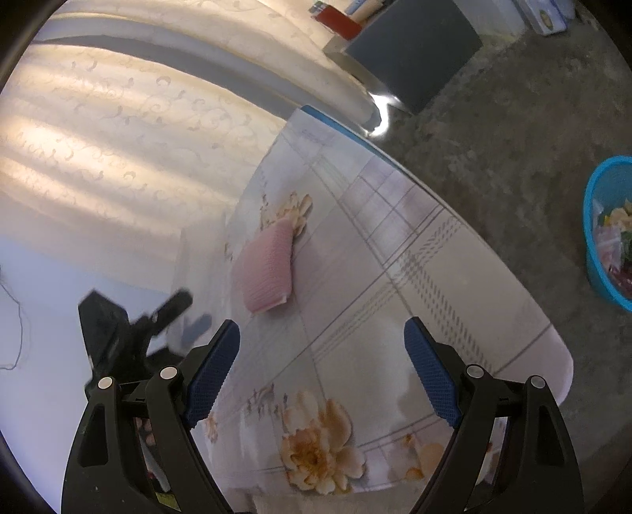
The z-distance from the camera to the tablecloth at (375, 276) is 6.8 inches.
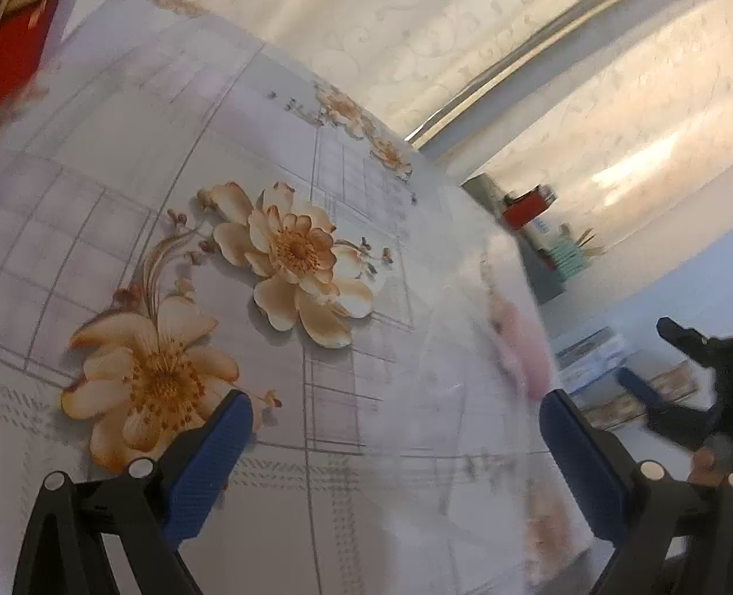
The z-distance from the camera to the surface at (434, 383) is 9.6 inches.
